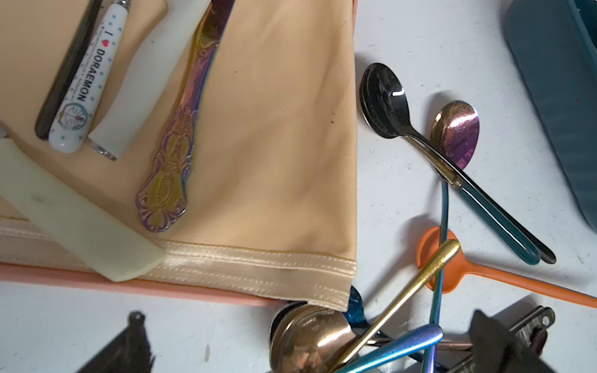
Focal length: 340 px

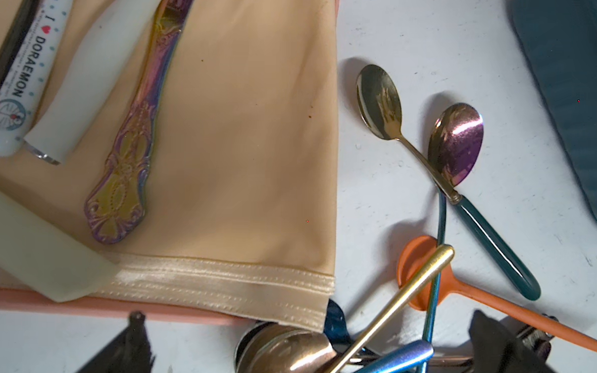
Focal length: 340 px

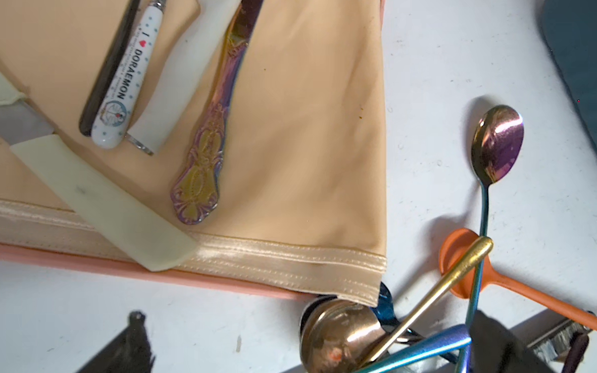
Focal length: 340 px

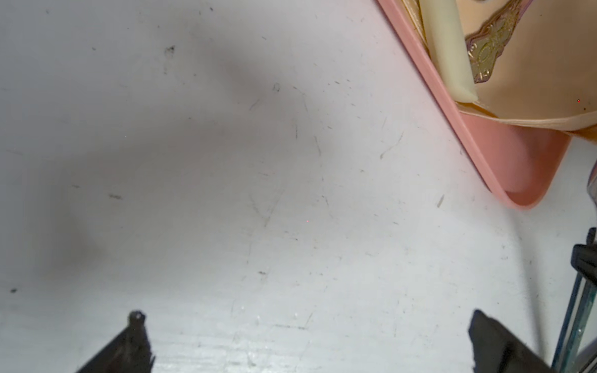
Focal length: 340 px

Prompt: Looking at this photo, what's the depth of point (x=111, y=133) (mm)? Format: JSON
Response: {"result_mm": 118}

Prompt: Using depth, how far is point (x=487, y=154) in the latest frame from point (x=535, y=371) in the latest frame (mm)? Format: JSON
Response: {"result_mm": 147}

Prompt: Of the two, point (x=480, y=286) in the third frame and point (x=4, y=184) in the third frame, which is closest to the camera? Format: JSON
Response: {"result": "point (x=4, y=184) in the third frame"}

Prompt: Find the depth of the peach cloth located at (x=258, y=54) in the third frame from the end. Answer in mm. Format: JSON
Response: {"result_mm": 194}

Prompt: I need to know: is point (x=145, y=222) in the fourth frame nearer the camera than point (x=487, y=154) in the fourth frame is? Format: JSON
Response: {"result": true}

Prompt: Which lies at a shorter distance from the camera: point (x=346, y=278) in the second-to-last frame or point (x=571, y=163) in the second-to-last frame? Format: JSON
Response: {"result": "point (x=346, y=278) in the second-to-last frame"}

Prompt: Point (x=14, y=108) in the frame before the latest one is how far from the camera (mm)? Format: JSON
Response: {"result_mm": 183}

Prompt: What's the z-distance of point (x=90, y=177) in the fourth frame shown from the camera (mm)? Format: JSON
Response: {"result_mm": 117}

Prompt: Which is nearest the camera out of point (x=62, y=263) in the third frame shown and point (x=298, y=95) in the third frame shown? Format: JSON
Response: {"result": "point (x=62, y=263) in the third frame shown"}

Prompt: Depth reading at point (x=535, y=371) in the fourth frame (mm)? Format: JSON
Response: {"result_mm": 73}

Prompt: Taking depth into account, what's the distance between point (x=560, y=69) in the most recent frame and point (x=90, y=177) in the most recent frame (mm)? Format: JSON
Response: {"result_mm": 291}

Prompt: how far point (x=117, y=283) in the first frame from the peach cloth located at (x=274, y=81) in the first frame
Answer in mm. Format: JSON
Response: {"result_mm": 137}

